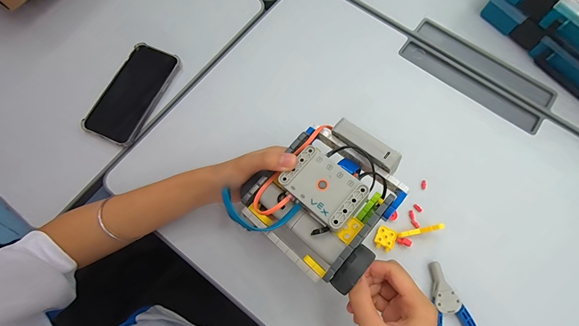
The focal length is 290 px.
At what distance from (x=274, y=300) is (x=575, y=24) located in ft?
1.88

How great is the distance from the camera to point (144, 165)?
43.8cm

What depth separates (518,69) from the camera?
0.48 metres

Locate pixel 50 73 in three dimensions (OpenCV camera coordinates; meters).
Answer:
(-0.547, -0.204, 0.660)

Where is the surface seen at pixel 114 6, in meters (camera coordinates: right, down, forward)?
(-0.339, -0.303, 0.559)

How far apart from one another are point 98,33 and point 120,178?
0.37 m

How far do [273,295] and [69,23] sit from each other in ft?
1.97

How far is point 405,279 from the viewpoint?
0.873ft

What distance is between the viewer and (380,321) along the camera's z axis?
24.6cm

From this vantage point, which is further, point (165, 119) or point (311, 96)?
point (311, 96)

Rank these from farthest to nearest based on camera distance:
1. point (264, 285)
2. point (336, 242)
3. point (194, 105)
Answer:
point (194, 105) → point (264, 285) → point (336, 242)

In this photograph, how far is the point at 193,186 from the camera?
0.34m

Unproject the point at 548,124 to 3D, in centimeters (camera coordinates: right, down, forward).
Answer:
(40.2, -6.0, 45.0)

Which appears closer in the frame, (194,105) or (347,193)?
(347,193)

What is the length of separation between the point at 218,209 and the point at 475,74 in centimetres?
47.0

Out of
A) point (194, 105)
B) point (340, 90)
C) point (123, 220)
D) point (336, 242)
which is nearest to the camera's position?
point (336, 242)

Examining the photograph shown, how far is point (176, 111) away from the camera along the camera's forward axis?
0.45m

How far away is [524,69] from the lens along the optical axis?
0.48 meters

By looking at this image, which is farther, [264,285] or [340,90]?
[340,90]

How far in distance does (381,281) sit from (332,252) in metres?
0.07

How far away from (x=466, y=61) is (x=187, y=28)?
1.995 feet

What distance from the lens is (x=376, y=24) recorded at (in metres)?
0.50

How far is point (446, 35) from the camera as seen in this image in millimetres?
503
